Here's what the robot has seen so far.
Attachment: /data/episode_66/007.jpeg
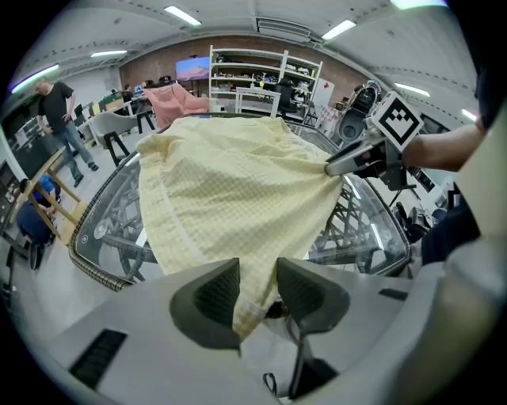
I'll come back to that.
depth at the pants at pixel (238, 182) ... 15 cm
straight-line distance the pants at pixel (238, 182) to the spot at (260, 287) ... 12 cm
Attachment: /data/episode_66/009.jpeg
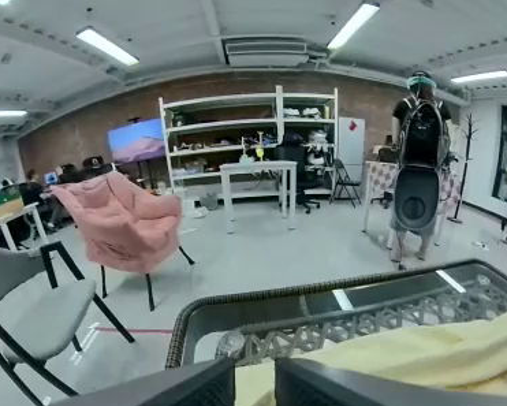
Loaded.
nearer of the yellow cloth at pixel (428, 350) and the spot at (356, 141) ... the yellow cloth at pixel (428, 350)
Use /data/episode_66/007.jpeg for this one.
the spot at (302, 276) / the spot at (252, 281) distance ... 6 cm
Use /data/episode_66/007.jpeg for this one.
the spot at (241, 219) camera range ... 12 cm
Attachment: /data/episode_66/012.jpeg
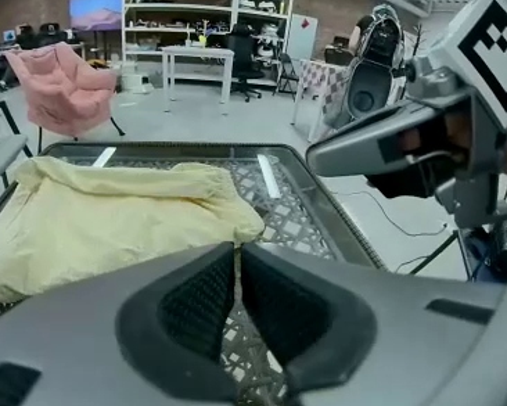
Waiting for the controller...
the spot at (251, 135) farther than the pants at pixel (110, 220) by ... 180 cm
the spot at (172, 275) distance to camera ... 8 cm
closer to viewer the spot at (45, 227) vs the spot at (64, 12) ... the spot at (45, 227)
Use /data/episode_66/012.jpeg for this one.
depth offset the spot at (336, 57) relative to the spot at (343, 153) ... 249 cm
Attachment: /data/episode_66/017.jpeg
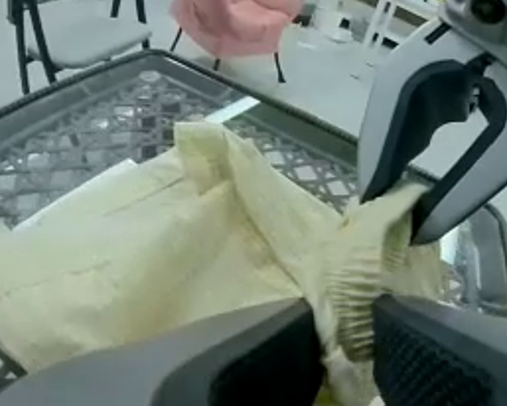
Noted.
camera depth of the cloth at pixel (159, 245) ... 22 cm
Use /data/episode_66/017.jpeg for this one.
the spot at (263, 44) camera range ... 154 cm
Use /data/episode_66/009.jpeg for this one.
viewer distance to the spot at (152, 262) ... 120 cm
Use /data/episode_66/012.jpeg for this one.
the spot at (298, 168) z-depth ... 47 cm
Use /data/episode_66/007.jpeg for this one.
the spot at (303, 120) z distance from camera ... 302 cm
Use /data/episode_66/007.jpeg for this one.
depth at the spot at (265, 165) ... 18 cm
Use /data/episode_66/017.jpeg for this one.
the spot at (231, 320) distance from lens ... 9 cm
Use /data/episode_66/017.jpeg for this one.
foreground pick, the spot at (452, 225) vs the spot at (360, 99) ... the spot at (452, 225)
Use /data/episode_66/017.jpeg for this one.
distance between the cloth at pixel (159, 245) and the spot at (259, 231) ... 7 cm
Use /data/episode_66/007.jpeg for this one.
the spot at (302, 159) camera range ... 21 cm
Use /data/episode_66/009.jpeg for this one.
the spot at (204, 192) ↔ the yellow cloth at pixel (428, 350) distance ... 390 cm
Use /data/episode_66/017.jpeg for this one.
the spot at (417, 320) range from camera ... 8 cm
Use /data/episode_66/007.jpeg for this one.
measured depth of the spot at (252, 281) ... 11 cm
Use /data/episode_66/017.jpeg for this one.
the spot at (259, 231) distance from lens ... 24 cm
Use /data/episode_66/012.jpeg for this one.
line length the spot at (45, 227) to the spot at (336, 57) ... 367 cm
